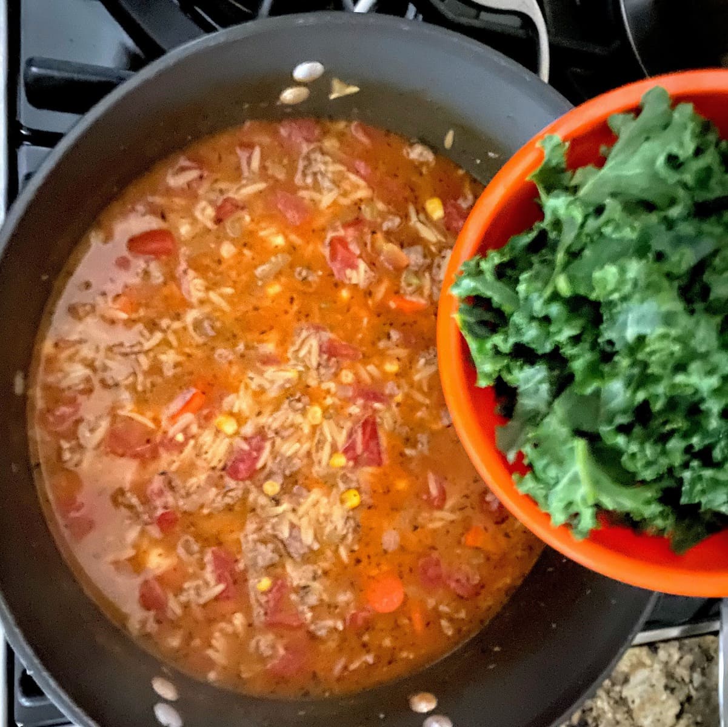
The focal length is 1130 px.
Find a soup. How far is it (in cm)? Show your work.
Pixel: (271, 415)
Endpoints: (241, 127), (307, 690)
Span in the image = √((307 - 241)² + (690 - 127)²) = 567 px
Actual span ≈ 24.9 cm
Depth = focal length · actual span / span in the image = 1130 · 24.9 / 567 = 49.6 cm
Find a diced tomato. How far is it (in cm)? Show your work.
Pixel: (131, 440)
Endpoints: (108, 431), (159, 448)
Span in the image = √((159 - 108)² + (448 - 431)²) = 54 px
Actual span ≈ 2.3 cm
Depth = focal length · actual span / span in the image = 1130 · 2.3 / 54 = 48.1 cm
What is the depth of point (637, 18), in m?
0.50
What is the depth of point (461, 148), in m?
0.51
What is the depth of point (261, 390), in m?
0.49
